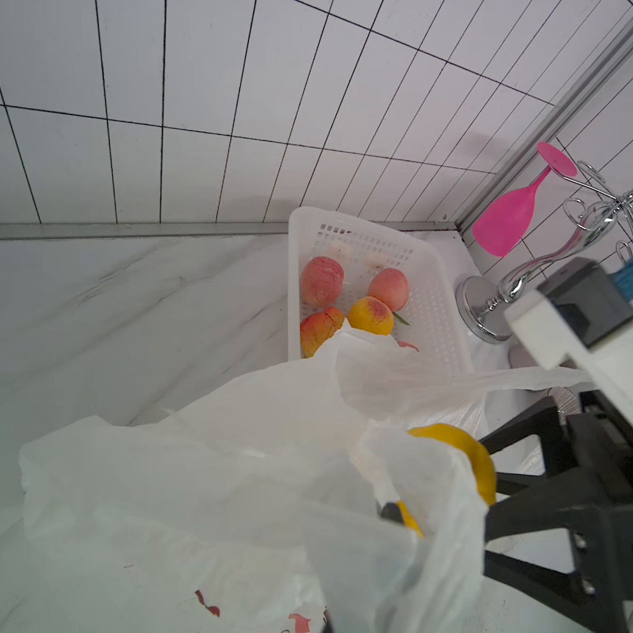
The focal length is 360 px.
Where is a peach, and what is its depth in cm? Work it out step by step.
Pixel: (391, 288)
Edge pixels: (375, 276), (408, 298)
Size in pixels = sqrt((408 - 375)**2 + (298 - 276)**2) = 40 px
True size ~ 6.1 cm
Distance = focal length * true size / size in pixels = 360 * 6.1 / 40 = 54.9 cm
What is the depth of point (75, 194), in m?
0.428
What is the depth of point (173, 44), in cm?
35.0
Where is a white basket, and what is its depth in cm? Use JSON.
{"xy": [363, 245], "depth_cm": 55.7}
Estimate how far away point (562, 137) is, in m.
0.704
